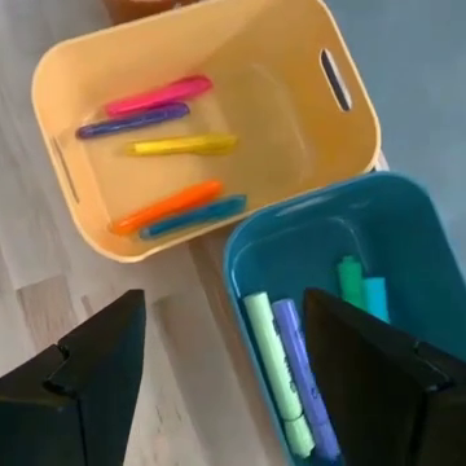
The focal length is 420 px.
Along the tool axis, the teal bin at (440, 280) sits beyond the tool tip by 0.16 metres.
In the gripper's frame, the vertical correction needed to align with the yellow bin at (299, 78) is 0.05 metres up.
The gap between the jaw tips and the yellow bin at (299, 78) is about 0.27 metres.
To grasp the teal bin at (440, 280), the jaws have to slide right.
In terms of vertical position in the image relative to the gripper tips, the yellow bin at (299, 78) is further up.
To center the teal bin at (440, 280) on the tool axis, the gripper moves 0.16 metres right and 0.07 metres down.
